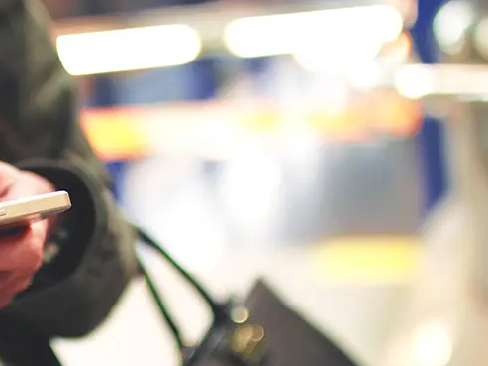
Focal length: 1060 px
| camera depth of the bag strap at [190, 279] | 78cm |
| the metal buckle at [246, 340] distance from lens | 76cm |
